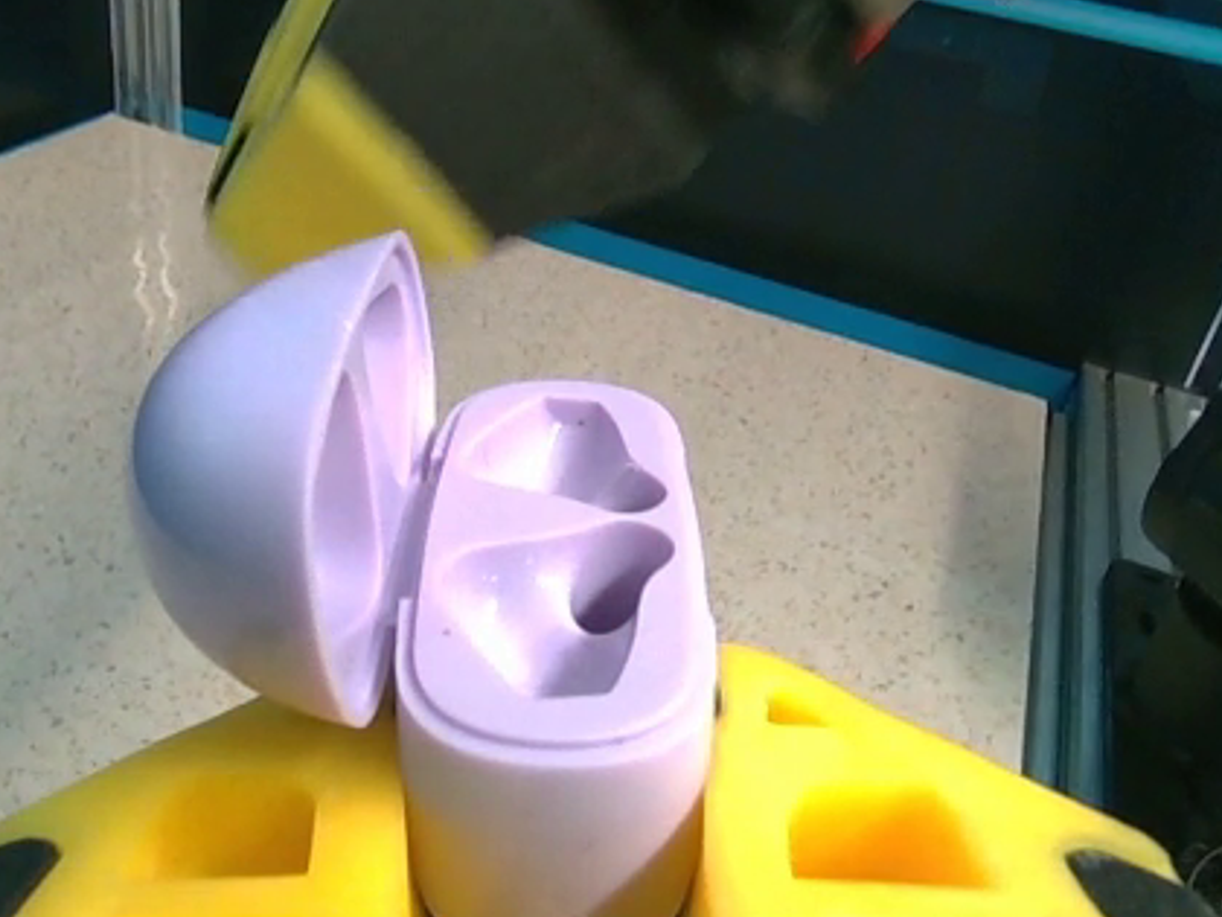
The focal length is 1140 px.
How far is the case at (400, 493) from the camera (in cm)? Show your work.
Physical size: about 4.3 cm
Edges: (233, 303), (697, 829)
Apparent size = sqrt((697 - 233)^2 + (829 - 303)^2) = 701 px
Distance from the camera = focal length * physical size / apparent size = 1140 * 4.3 / 701 = 7.0 cm
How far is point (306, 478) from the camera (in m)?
0.06
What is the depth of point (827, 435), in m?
0.61
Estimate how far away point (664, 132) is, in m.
0.16
